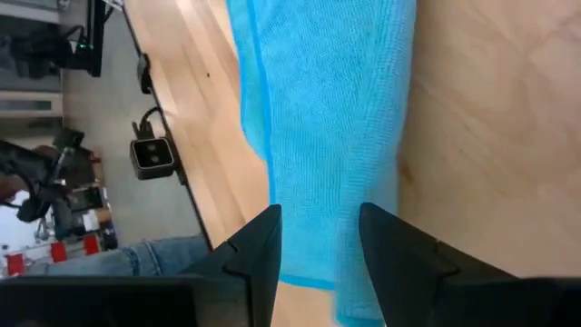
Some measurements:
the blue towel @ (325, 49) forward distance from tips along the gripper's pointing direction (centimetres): 9.3
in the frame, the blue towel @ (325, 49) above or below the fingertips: above
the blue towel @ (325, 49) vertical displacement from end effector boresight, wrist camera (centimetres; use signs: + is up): 5.9
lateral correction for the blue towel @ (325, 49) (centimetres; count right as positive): 1.0
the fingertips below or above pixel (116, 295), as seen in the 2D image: above
